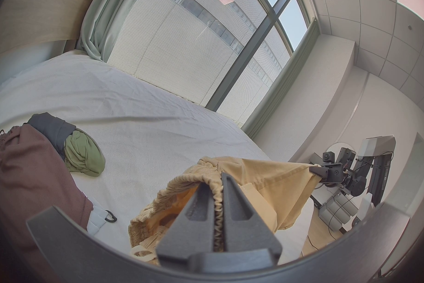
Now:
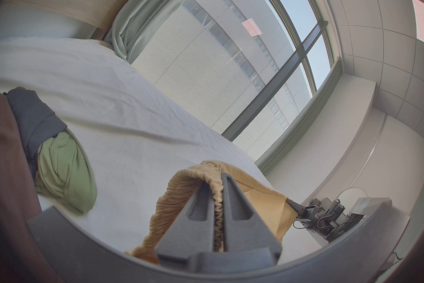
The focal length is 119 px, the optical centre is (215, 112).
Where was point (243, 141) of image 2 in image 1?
[226, 108]
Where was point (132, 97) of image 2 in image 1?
[114, 92]
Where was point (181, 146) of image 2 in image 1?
[163, 122]
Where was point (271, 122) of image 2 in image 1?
[251, 87]
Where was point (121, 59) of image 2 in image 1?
[97, 60]
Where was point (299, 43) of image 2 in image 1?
[269, 8]
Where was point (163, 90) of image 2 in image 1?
[141, 77]
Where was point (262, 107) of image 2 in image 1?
[239, 74]
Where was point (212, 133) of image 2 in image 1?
[193, 106]
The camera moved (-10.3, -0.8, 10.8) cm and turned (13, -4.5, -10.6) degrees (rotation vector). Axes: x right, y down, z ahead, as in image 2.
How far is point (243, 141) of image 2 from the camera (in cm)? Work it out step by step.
In image 1: (226, 108)
Lens distortion: small
Without the rotation = (226, 108) rotated by (-13, 4.5, 10.6) degrees = (234, 138)
Shift in x = 234 - 243 = -9 px, too small to triangulate
Depth by eye ≈ 152.8 cm
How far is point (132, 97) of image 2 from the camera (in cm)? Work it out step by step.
In image 1: (114, 92)
Lens distortion: too large to triangulate
Depth by eye ≈ 47.9 cm
